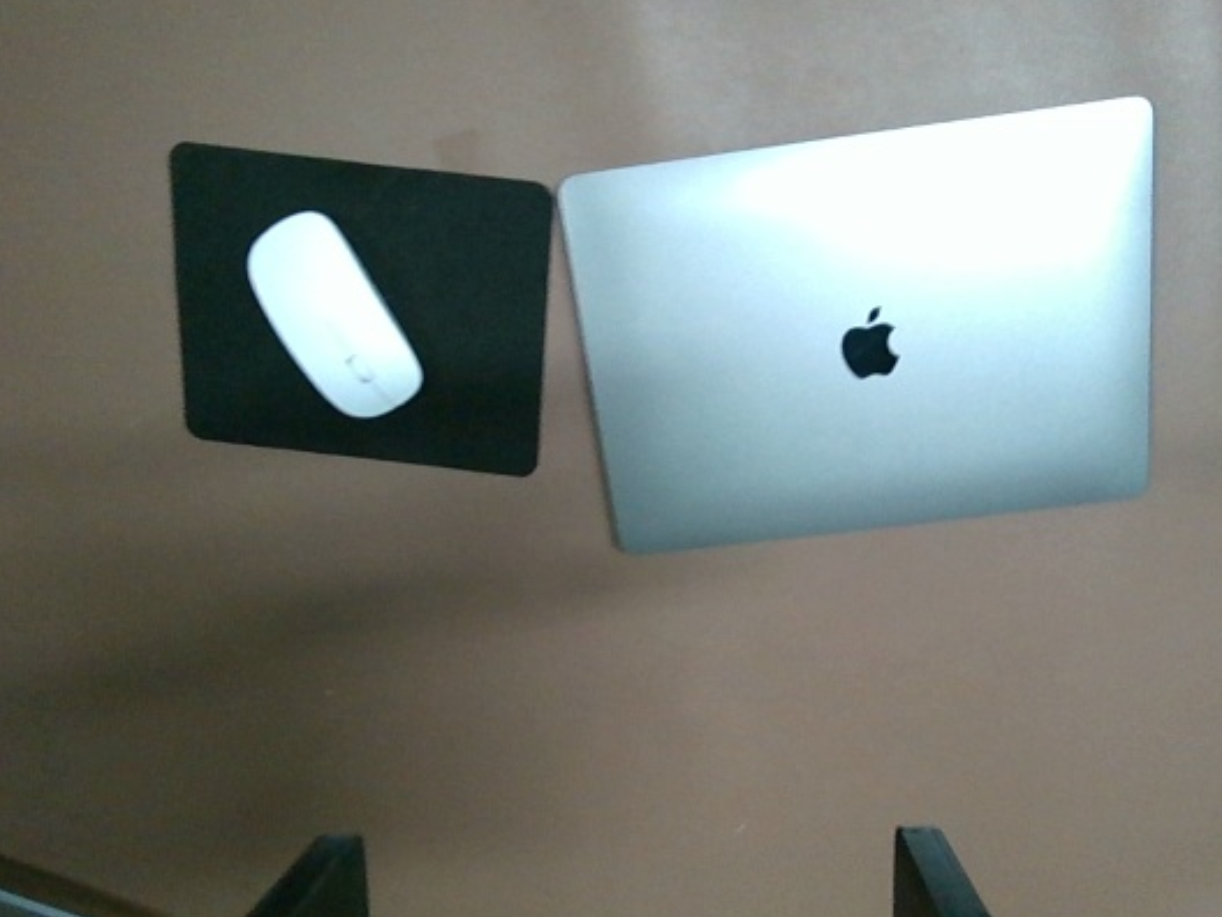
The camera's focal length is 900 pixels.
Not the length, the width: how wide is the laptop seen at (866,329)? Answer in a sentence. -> The laptop seen at (866,329) is approximately 208 mm in width.
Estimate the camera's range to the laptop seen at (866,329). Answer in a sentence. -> Looking through the camera, the laptop seen at (866,329) is about 482 mm away.
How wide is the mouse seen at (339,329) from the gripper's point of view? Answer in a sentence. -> A gripper closing on the mouse seen at (339,329) needs an opening of about 59 mm.
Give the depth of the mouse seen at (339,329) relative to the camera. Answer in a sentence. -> From the look of it, the mouse seen at (339,329) is 476 mm from the camera.
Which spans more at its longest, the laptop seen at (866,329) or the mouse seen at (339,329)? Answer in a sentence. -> The bigger of the two, the laptop seen at (866,329) or the mouse seen at (339,329), is the laptop.
